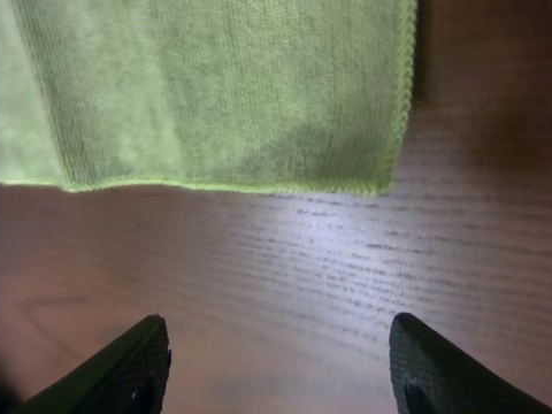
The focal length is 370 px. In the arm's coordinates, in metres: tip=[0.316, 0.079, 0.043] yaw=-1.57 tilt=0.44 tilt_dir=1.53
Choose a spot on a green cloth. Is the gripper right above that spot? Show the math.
Green cloth: pixel (240, 96)
Going straight down, the gripper lands at: (341, 241)
Error right in the image ≈ -0.040 m
Error up in the image ≈ 0.052 m
Image right, in the arm's axes = (cos(yaw), sin(yaw)) = (cos(-1.57), sin(-1.57)) = (0.001, -1.000)
Image up, in the arm's axes = (-sin(yaw), cos(yaw)) = (1.000, 0.001)
Move = error right * image right + error up * image up = -0.040 * (0.001, -1.000) + 0.052 * (1.000, 0.001) = (0.052, 0.040) m
New position = tip + move = (0.316, 0.079) + (0.052, 0.040) = (0.368, 0.119) m
Length of the move = sqrt(0.052^2 + 0.040^2) = 0.066 m
Lined up (within 0.02 m)? 0.066 >= 0.02, so no
